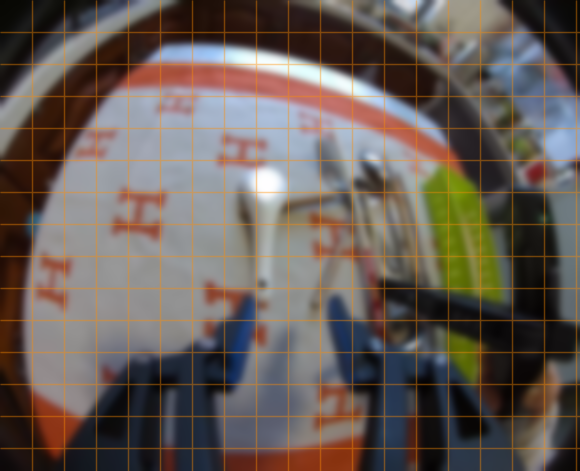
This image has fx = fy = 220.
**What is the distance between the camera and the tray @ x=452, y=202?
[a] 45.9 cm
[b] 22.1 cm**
b

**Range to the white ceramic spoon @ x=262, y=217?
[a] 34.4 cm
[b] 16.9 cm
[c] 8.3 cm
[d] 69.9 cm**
b

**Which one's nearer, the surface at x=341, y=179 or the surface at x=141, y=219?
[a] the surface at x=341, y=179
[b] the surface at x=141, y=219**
b

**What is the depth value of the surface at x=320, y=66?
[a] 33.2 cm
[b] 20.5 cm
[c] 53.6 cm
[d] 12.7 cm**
a

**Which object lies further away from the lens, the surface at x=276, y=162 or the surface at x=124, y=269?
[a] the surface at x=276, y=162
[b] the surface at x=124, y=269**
a

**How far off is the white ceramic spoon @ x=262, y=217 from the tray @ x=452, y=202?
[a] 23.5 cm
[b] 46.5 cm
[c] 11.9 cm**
a

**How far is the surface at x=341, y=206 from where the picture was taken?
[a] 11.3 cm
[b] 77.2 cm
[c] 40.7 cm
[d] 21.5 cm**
d

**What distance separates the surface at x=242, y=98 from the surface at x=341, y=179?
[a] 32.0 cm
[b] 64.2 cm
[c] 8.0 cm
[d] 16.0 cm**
d

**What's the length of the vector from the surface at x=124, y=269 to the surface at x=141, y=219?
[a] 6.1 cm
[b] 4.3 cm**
b

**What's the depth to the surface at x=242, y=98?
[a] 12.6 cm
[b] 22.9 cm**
b

